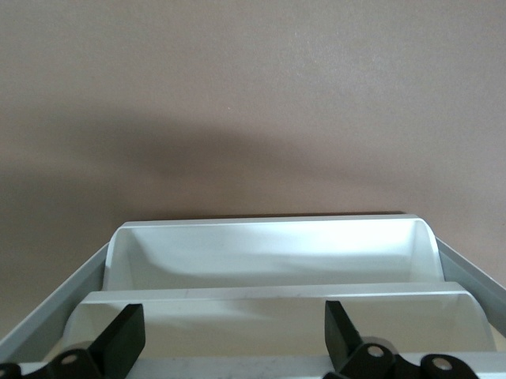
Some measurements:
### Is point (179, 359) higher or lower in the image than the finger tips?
lower

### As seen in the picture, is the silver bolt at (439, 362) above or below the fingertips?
below

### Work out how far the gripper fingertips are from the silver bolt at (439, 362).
98 mm

